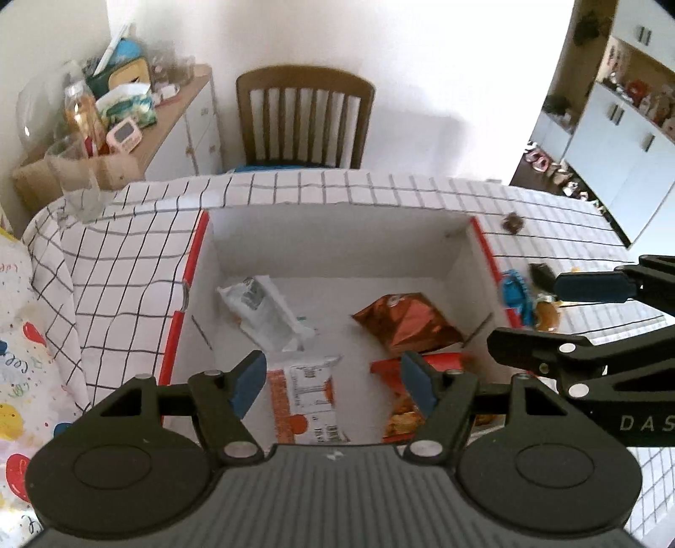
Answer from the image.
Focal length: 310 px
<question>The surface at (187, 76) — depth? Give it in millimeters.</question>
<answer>713</answer>
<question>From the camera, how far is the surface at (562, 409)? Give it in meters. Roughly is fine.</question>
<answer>0.06</answer>
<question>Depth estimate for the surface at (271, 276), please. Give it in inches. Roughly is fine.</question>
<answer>14</answer>
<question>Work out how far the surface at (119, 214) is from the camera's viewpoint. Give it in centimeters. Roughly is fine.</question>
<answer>40</answer>
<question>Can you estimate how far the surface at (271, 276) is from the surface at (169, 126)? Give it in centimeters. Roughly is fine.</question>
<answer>48</answer>
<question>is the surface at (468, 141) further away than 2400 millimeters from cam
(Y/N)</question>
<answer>N.</answer>
